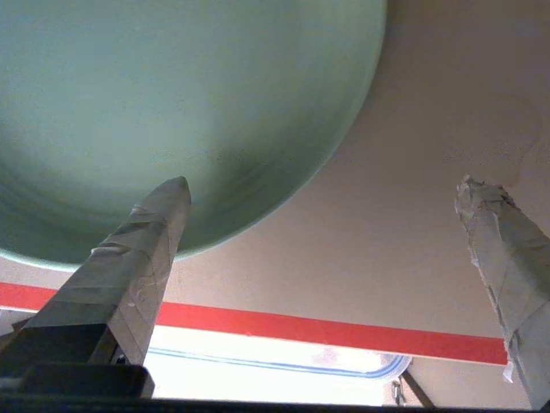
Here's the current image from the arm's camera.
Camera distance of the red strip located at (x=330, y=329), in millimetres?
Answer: 146 millimetres
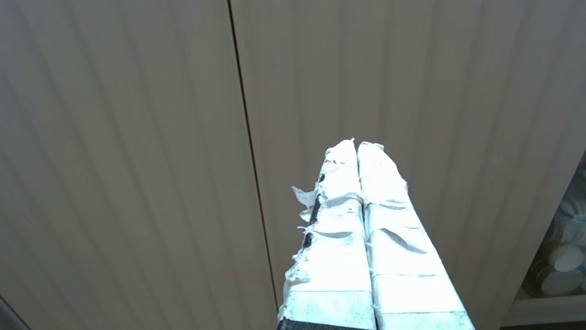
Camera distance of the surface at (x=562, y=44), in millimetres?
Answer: 377 millimetres
